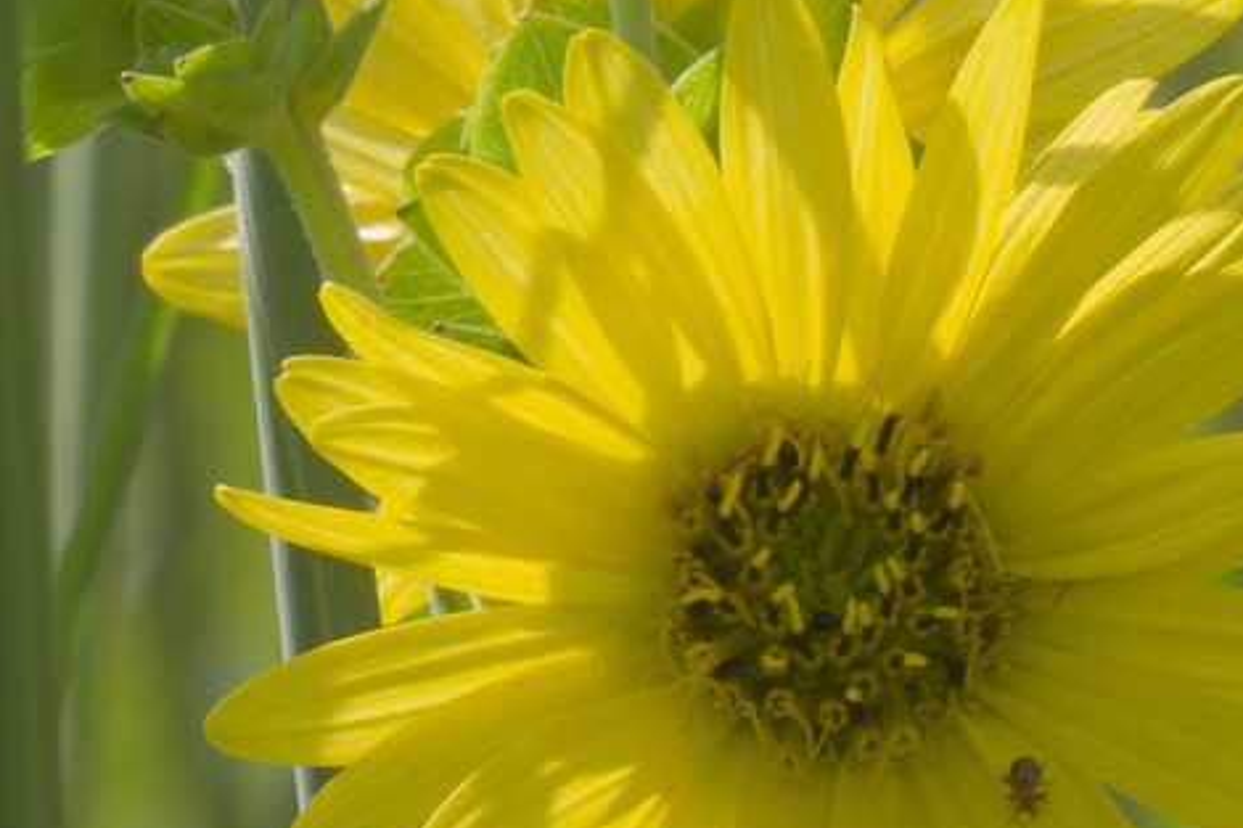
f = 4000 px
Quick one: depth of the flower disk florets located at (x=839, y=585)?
From the viewpoint of this photo, the flower disk florets located at (x=839, y=585) are 0.239 m away.
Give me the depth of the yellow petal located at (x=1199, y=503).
The distance from the camera to the yellow petal located at (x=1199, y=503) is 0.222 m.
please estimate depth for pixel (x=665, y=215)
The distance from the camera to pixel (x=665, y=215) is 0.215 m.
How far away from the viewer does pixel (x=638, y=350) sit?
The picture puts pixel (x=638, y=350) at a depth of 0.221 m.
